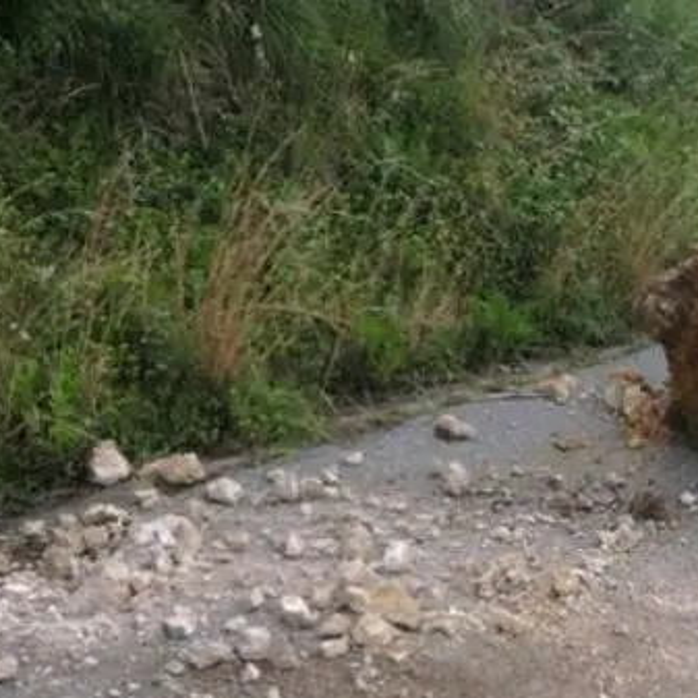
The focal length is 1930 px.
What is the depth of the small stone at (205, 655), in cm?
462.9
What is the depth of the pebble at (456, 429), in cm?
653.5
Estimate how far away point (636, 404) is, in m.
6.72
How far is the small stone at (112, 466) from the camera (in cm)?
583.6
